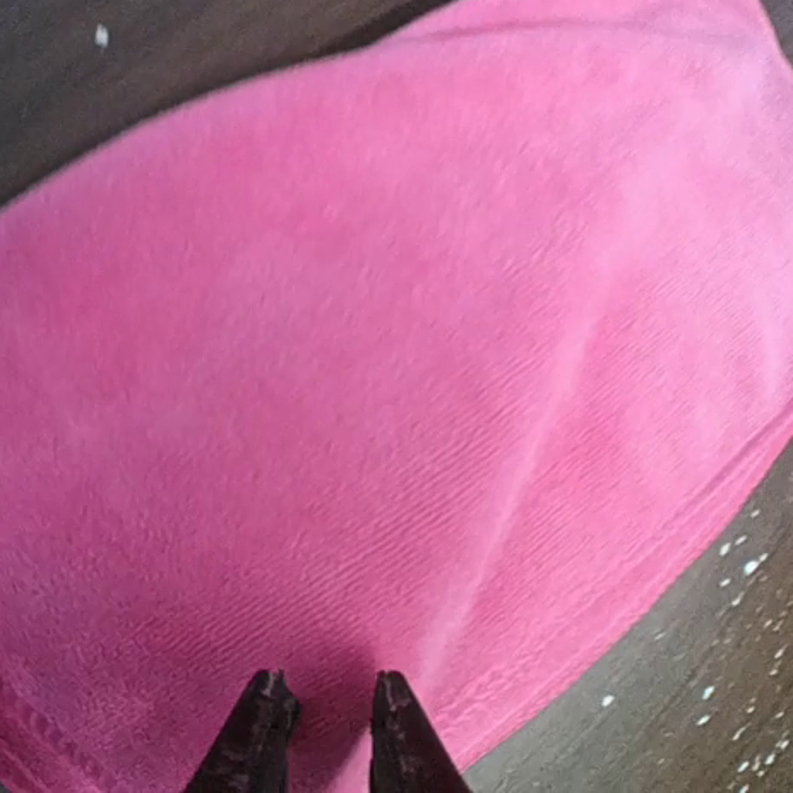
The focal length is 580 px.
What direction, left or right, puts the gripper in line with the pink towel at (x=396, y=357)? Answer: Right
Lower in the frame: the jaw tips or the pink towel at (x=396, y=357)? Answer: The jaw tips
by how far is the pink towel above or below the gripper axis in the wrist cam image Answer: Up by 0.049m
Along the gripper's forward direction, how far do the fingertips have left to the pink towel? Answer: Around 0.039m
